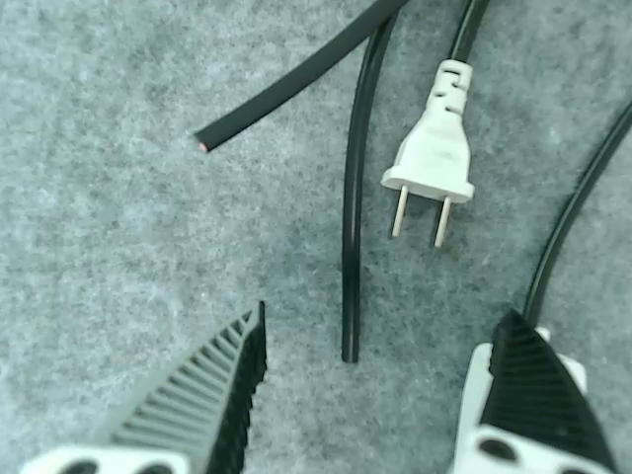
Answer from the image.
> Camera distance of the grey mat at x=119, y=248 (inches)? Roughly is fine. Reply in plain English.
Relative to the camera, the grey mat at x=119, y=248 sits at a depth of 5 in.
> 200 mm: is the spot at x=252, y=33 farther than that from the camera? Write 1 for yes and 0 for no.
0
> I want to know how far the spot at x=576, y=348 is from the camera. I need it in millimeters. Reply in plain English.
The spot at x=576, y=348 has a depth from the camera of 145 mm.
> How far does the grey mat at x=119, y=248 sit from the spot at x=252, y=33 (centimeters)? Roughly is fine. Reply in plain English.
Between the spot at x=252, y=33 and the grey mat at x=119, y=248, the distance is 7 cm.
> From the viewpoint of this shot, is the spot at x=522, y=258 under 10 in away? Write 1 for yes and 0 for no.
1
